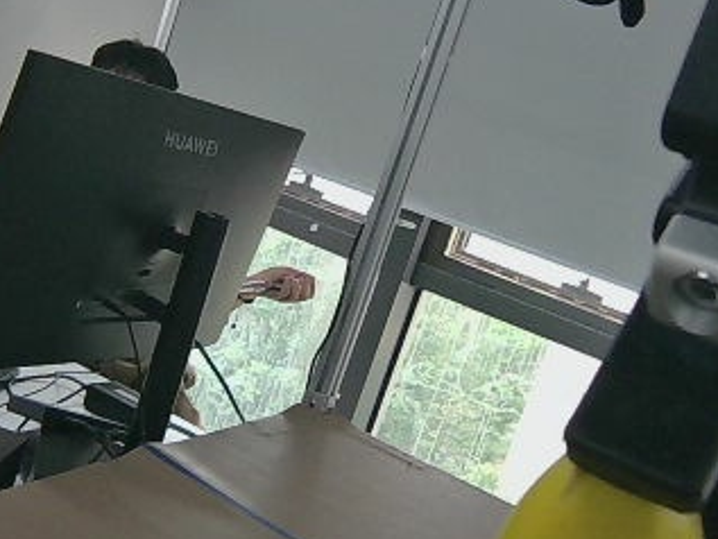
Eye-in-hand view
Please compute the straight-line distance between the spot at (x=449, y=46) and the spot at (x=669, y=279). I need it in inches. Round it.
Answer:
Roughly 47 in.
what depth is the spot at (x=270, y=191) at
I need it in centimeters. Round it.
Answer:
Roughly 135 cm.
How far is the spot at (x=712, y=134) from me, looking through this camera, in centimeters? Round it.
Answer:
Roughly 17 cm.
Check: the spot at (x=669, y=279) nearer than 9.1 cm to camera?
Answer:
No.
